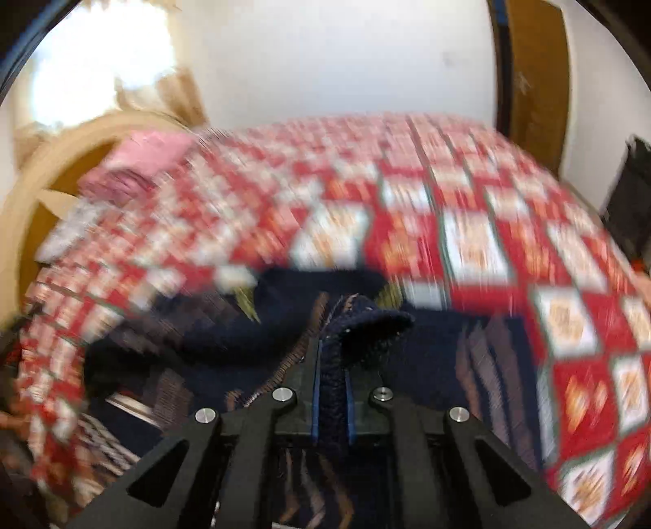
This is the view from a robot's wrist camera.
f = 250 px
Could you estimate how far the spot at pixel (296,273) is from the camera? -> 0.276 m
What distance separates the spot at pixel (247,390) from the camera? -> 0.184 m
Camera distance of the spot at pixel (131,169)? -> 0.771 m
